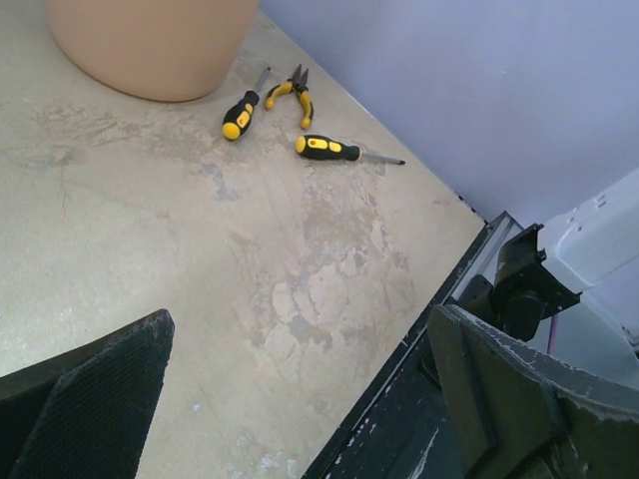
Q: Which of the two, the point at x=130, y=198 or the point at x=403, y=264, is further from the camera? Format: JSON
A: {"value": "point at x=403, y=264"}
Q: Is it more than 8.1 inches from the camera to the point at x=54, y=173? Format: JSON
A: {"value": true}
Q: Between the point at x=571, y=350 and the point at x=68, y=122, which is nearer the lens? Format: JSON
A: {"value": "point at x=68, y=122"}
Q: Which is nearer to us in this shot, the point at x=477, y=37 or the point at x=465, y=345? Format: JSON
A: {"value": "point at x=465, y=345"}
